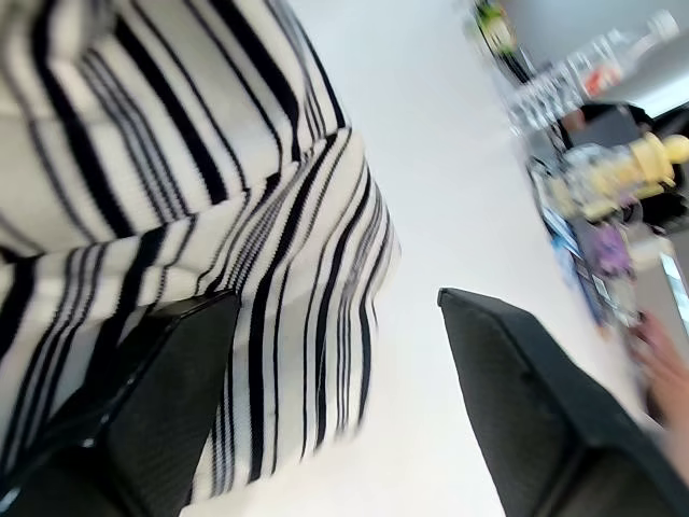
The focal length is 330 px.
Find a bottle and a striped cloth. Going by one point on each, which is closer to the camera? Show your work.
Bottle: at (596, 78), depth ≈ 49.5 cm
Striped cloth: at (183, 153), depth ≈ 7.6 cm
Depths: 7.6 < 49.5
Answer: striped cloth
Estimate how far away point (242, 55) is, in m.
0.08
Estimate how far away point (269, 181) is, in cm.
9.3
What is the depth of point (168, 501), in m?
0.06
